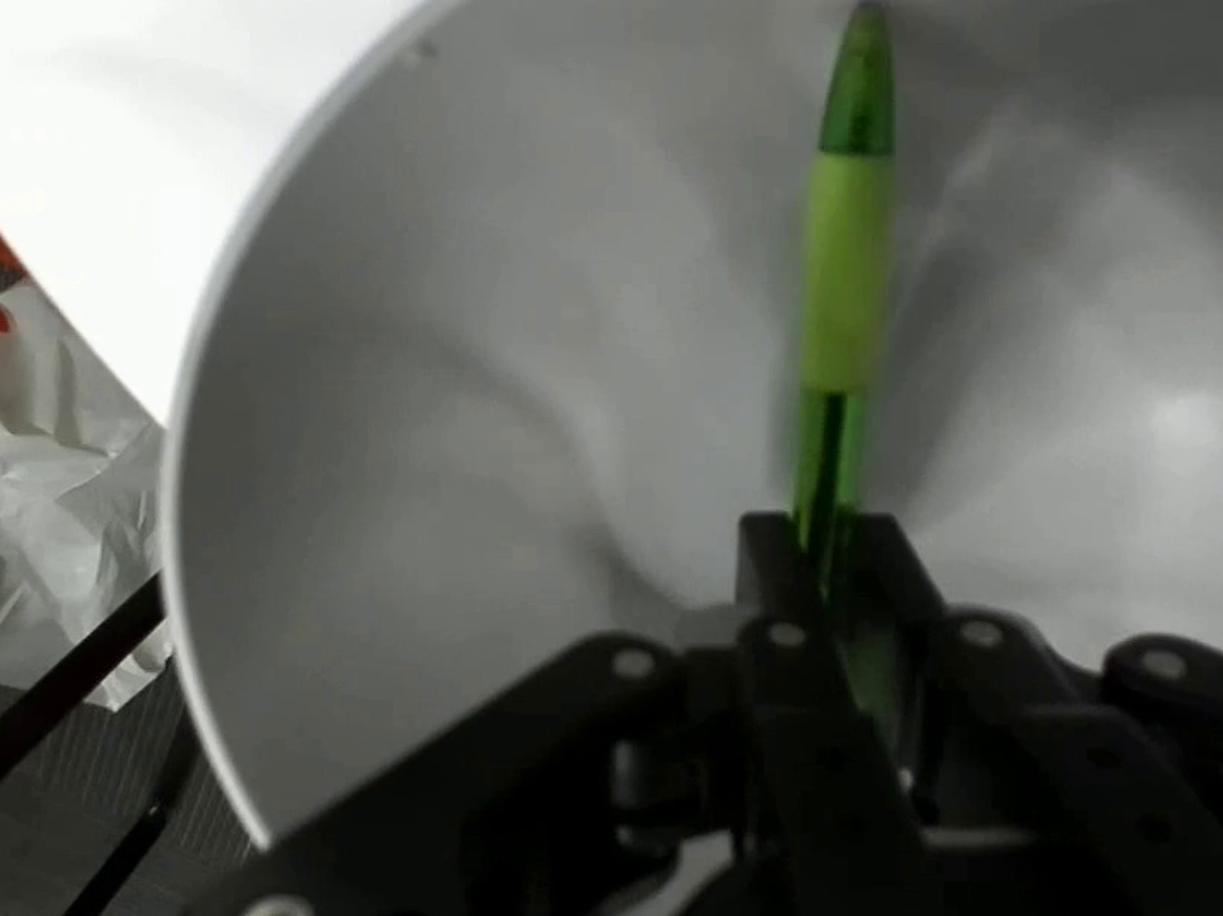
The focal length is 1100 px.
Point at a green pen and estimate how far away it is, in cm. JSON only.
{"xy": [848, 269], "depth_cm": 14.7}
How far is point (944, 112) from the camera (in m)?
0.156
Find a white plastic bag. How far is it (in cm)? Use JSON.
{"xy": [27, 523], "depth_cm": 80.9}
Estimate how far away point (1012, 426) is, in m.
0.180
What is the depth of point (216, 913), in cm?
8.5
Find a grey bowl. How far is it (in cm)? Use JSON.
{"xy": [368, 417], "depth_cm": 14.3}
